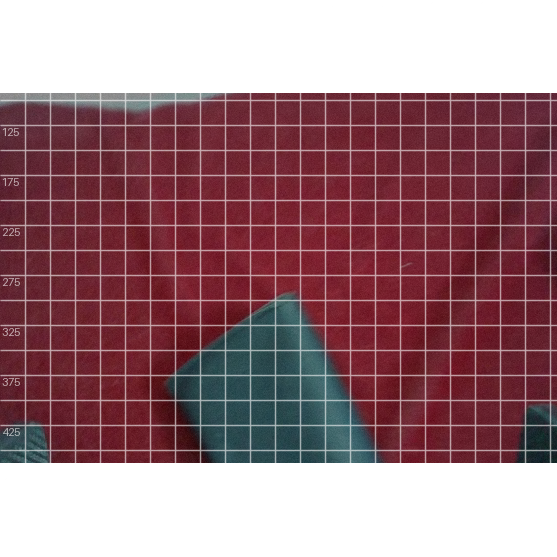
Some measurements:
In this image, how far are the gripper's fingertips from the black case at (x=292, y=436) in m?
0.126
